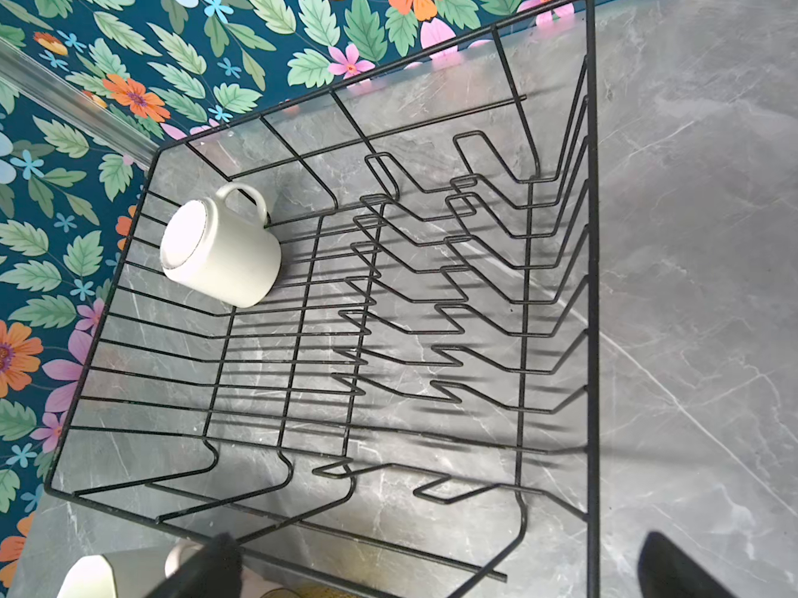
> If grasping right here misses the white mug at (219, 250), was the gripper too far to the right or left in the camera view?
right
> During a right-to-left gripper sweep in the camera's view, is the white mug reached before or after the gripper's present spot?
after
